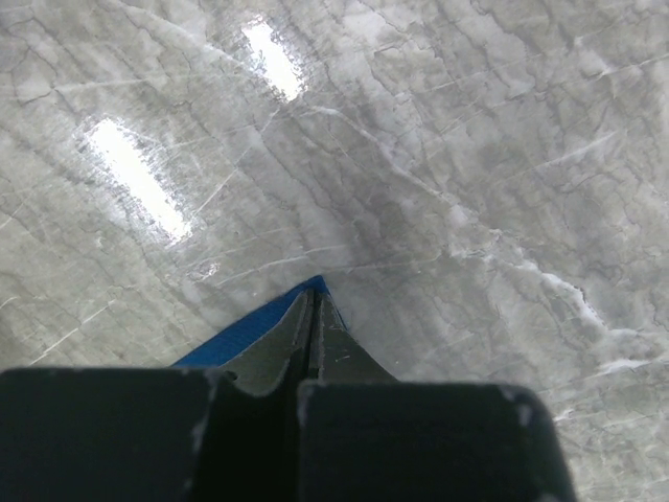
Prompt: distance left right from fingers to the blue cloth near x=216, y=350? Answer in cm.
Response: 3.9 left

